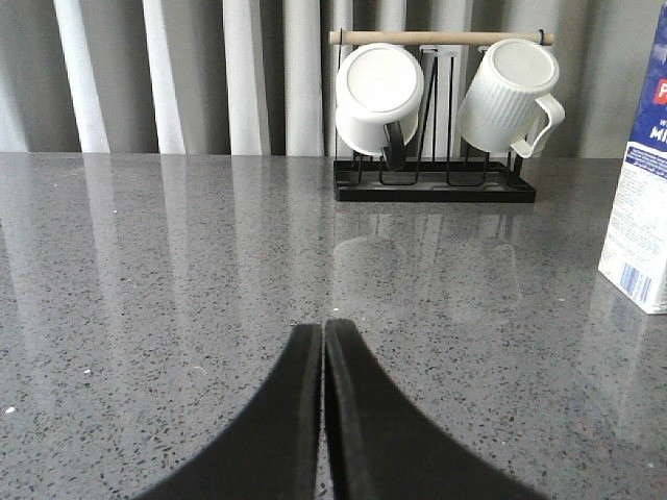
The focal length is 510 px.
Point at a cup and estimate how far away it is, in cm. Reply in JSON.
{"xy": [515, 78], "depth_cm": 50.4}
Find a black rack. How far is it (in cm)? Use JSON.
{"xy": [362, 177], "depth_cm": 65.4}
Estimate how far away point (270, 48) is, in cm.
73.5
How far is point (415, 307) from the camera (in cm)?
35.8
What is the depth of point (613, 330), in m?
0.336
